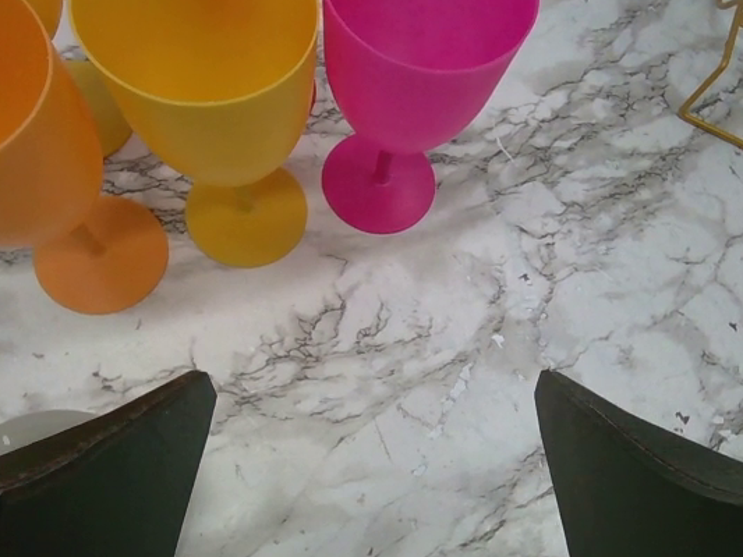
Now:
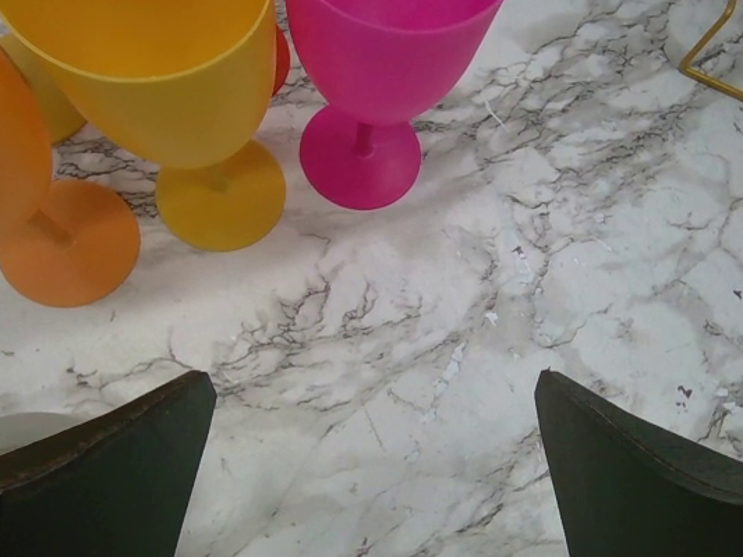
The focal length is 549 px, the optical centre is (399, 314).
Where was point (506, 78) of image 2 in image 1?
[517, 117]
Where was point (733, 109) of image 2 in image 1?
[729, 153]
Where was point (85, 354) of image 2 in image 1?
[111, 359]
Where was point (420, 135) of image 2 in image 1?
[435, 167]
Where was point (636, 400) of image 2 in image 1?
hidden
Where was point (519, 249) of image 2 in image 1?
[525, 276]
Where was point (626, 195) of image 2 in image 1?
[628, 229]
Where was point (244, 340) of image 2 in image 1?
[262, 352]
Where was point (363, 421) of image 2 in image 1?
[373, 434]
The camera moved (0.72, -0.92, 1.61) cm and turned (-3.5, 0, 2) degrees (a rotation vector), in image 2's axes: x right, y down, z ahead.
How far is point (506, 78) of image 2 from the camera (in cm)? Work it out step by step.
Match in image 1: (517, 117)
Lens distortion: small
Without the rotation = (517, 117) rotated by (3.5, 0, -2) degrees = (512, 74)
Shift in x = 512 − 506 = 6 px, too small to triangulate
Estimated depth ≈ 36.6 cm
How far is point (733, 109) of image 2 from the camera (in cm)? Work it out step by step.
Match in image 1: (729, 153)
Lens distortion: small
Without the rotation = (729, 153) rotated by (3.5, 0, -2) degrees = (729, 104)
Shift in y = 104 − 109 = -5 px, too small to triangulate
Estimated depth ≈ 38.8 cm
